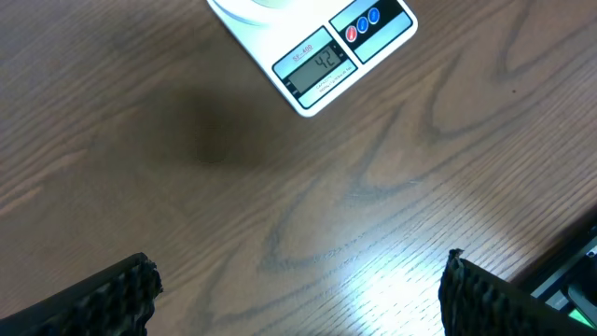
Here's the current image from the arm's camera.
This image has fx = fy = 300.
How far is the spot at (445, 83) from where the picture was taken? Roughly 12 inches.
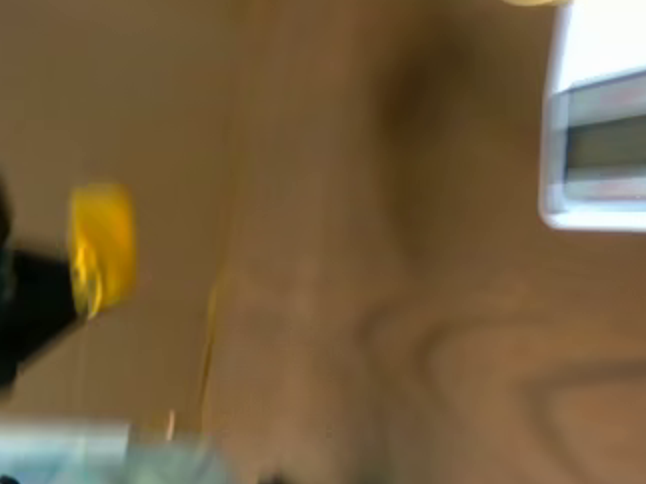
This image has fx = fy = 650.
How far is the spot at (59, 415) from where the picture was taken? Roughly 36 inches.
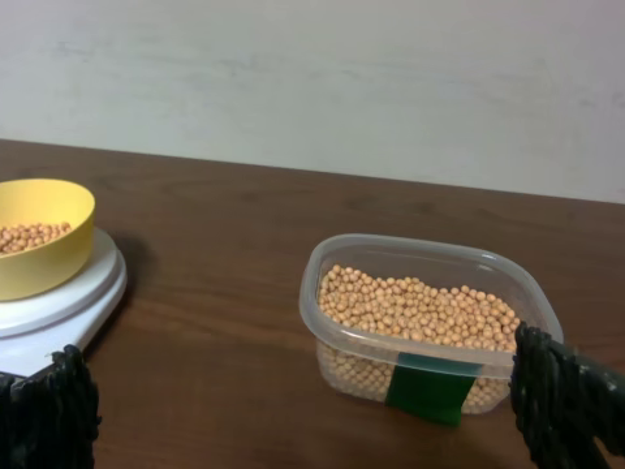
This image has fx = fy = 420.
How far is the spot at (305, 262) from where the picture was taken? Roughly 17 inches.
